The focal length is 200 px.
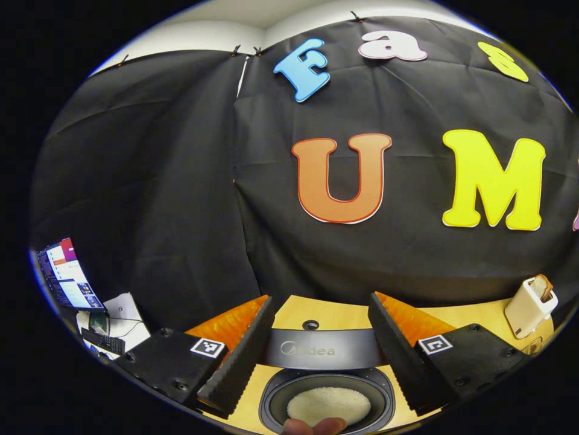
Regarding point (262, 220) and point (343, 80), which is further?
point (262, 220)

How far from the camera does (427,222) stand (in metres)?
0.39

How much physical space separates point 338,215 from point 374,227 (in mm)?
107

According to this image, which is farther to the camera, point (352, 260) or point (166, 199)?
point (166, 199)

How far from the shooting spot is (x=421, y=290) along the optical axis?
0.44m

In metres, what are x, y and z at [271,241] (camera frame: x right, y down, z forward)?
(-0.069, 0.101, 0.715)

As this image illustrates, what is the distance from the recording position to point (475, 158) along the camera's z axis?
26.0 cm

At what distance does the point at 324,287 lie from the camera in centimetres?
62.4

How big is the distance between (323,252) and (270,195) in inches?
11.08

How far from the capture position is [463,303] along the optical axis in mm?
368

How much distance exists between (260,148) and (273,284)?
62.5 centimetres

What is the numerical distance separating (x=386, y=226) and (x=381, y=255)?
0.09 meters

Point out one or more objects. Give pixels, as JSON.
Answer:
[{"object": "toaster", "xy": [529, 304]}, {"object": "laptop", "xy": [63, 275]}, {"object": "rice cooker", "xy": [324, 350]}]

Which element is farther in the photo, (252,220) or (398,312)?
(252,220)

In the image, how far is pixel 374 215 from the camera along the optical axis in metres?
0.47

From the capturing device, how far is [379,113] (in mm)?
406

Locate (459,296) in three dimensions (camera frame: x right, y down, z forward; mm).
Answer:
(514, 287, 367)

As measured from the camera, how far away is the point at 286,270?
27.99 inches
